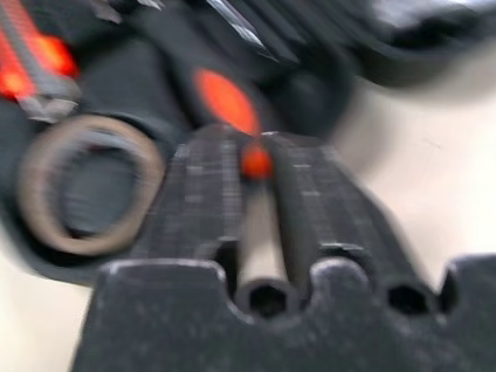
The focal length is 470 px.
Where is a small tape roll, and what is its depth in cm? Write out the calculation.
Position in the image: (60, 147)
Endpoints: (56, 248), (117, 119)
Apparent size = sqrt((117 - 56)**2 + (248 - 119)**2) = 143 px
Physical size ~ 5.2 cm
Depth = focal length * physical size / apparent size = 470 * 5.2 / 143 = 17.1 cm
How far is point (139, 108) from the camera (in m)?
0.18
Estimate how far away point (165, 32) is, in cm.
19.9
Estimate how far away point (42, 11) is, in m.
0.22
